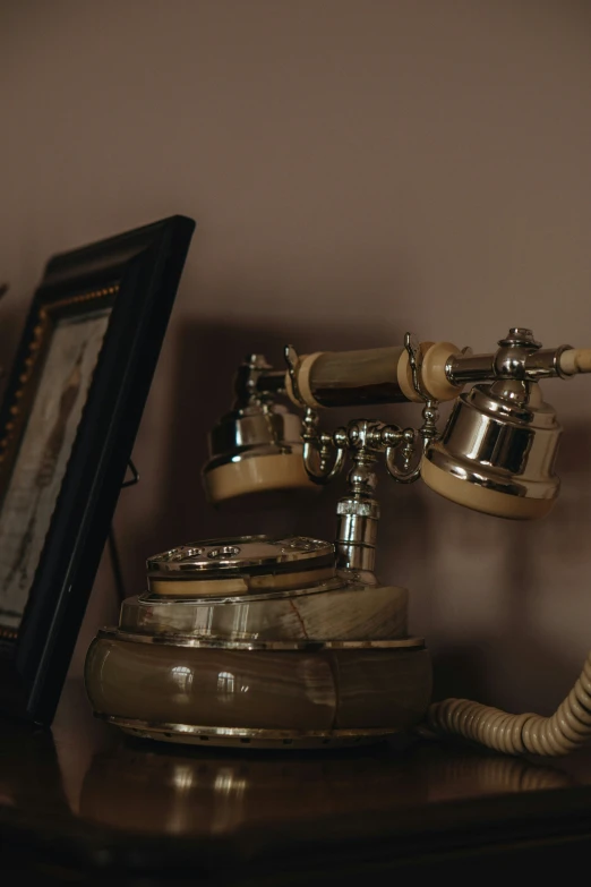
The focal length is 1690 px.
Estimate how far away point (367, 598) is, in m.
0.872
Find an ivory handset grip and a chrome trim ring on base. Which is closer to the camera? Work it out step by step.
Ivory handset grip: pixel (371, 376), depth ≈ 95.4 cm
Chrome trim ring on base: pixel (255, 644), depth ≈ 83.6 cm
Comparison: 83.6 < 95.4
Closer to the camera: chrome trim ring on base
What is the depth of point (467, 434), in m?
0.852
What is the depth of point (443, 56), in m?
1.049
